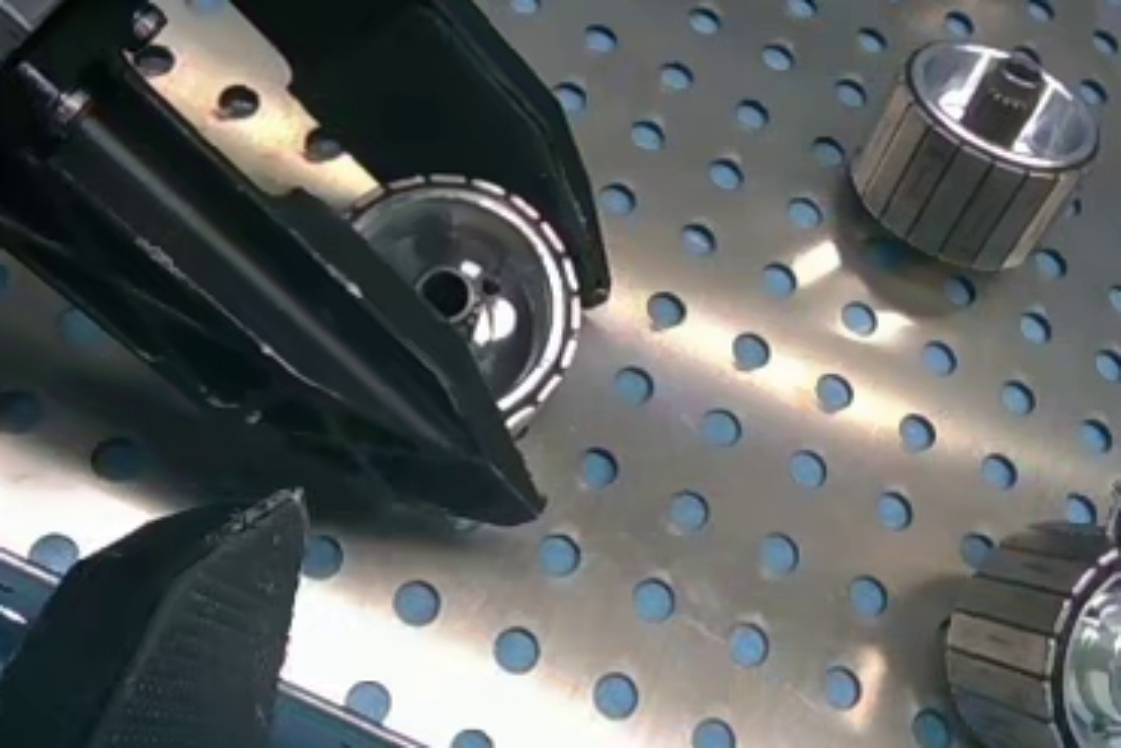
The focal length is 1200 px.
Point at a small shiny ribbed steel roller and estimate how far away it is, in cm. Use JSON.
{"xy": [982, 147], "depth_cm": 19.4}
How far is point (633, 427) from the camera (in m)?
0.187
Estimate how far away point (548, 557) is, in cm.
17.5
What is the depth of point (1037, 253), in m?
0.227
